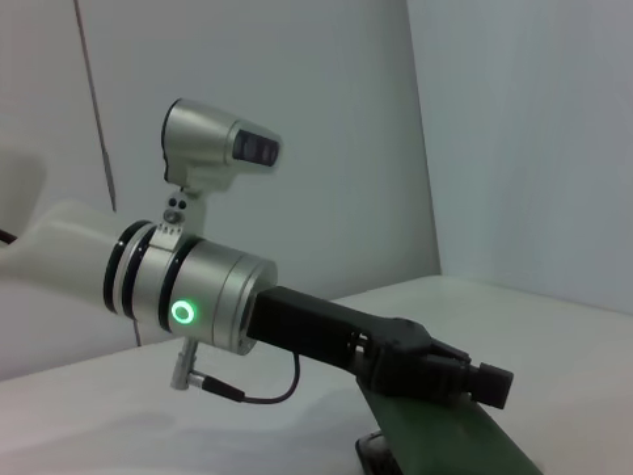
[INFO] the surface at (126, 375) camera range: 782 mm
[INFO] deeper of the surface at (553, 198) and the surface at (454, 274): The surface at (454, 274)
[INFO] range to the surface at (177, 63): 853 mm
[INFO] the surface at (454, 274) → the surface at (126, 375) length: 426 mm
